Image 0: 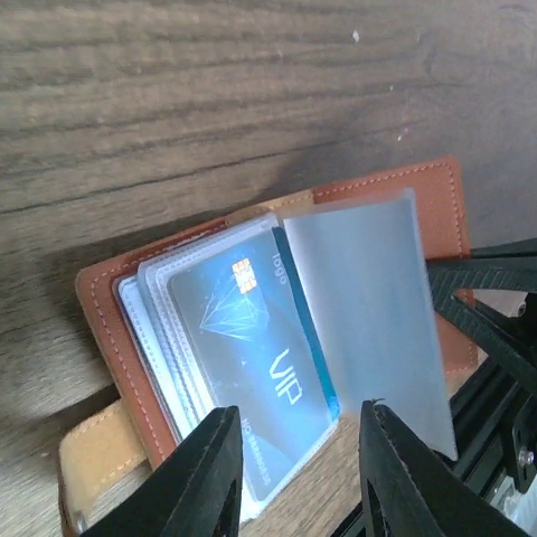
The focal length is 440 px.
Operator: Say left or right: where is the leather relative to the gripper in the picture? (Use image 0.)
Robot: right
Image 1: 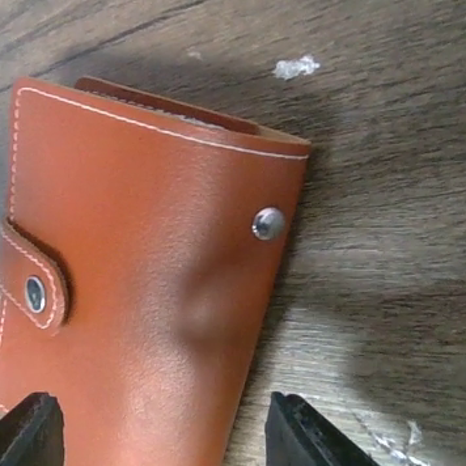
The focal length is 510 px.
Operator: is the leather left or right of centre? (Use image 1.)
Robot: left
